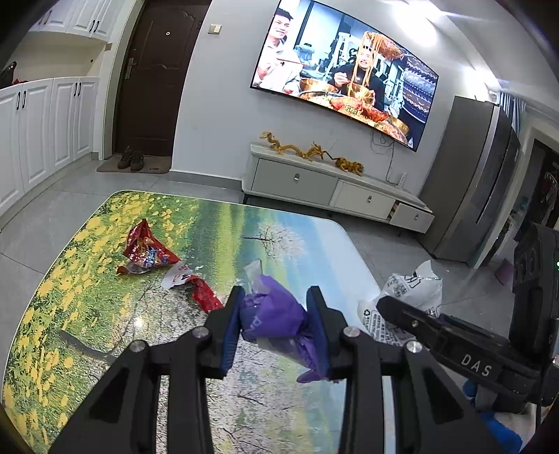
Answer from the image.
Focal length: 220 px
What's the camera's distance to the surface at x=408, y=199 (m)? Leave out the unit.
1.639
What's the camera's distance to the surface at x=355, y=317 (m)? Leave out the unit.
0.299
What's the camera's distance to the surface at x=386, y=389 (m)? Leave out the unit.
0.198
What's the camera's distance to the surface at x=225, y=61 (m)? Leave out the unit.
1.108
What's the camera's distance to the surface at x=326, y=186 (m)? Leave out the unit.
1.470
